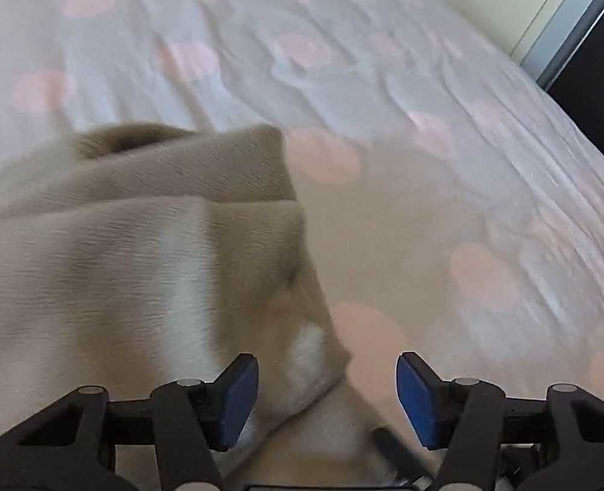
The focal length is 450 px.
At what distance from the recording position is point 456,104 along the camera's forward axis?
46.0 centimetres

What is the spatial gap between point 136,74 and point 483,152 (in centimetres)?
33.4

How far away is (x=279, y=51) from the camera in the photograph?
16.63 inches

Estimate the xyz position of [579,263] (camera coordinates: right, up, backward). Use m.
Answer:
(0.258, -0.014, -0.364)

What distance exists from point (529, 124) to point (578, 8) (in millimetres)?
1258

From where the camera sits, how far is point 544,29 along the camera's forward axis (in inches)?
55.39

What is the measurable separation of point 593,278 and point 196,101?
1.266ft

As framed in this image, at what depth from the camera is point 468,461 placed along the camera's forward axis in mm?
67

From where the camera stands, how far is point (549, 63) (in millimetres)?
1441

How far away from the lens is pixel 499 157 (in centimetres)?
42.2

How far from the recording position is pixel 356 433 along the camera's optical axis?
0.684 ft

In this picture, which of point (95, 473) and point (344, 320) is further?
point (344, 320)

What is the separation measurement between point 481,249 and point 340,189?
119 millimetres

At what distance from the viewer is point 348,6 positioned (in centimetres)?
54.7

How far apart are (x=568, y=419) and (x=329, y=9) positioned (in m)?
0.564

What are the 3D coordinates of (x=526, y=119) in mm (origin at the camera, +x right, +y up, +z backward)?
(278, 162, -502)

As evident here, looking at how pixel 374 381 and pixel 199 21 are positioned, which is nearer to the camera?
pixel 374 381

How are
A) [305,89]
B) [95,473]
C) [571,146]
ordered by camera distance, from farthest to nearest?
1. [571,146]
2. [305,89]
3. [95,473]

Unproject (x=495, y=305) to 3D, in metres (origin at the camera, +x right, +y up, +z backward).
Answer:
(0.139, -0.043, -0.303)

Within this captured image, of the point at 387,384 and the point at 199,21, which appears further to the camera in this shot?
the point at 199,21

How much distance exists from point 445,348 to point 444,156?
19.5 cm

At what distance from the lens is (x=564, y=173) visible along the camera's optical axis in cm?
45.0

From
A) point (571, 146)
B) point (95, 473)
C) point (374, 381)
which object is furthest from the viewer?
point (571, 146)
